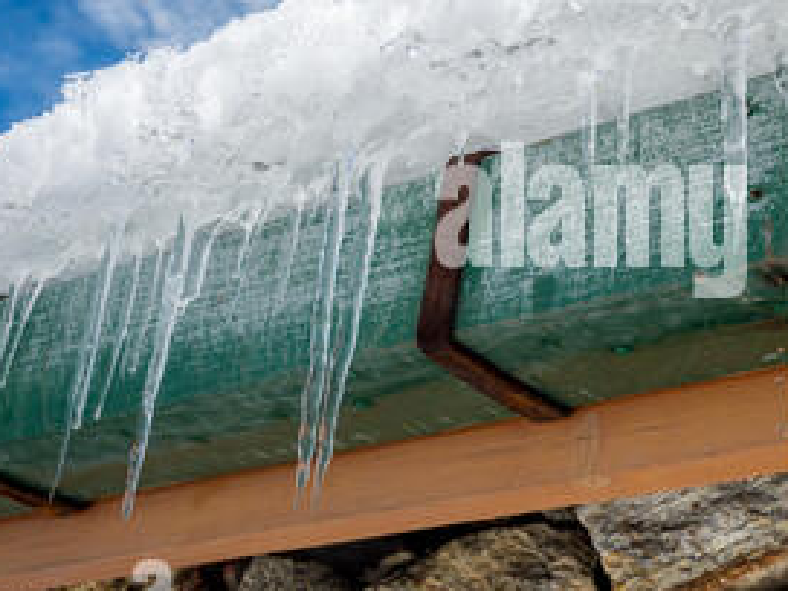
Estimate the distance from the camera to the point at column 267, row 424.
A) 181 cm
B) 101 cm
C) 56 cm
B) 101 cm
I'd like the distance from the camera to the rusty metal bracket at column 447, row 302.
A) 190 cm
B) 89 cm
B) 89 cm
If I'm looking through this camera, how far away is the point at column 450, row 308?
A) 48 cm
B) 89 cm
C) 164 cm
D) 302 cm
B) 89 cm
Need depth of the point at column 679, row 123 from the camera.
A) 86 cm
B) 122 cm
A) 86 cm
